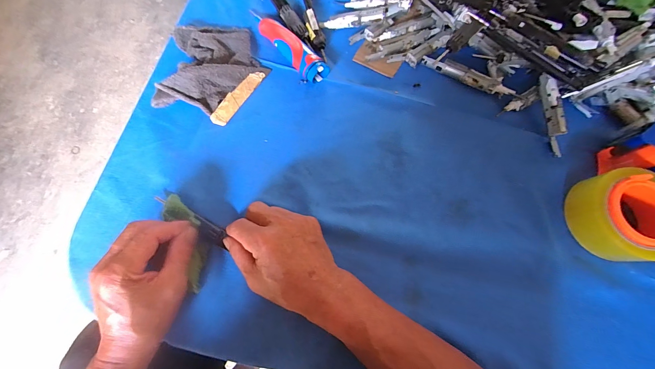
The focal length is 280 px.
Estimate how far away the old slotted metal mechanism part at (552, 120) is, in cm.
37.4
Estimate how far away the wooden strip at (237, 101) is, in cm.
39.2
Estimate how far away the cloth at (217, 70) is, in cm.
39.2
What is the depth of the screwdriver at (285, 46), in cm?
41.0
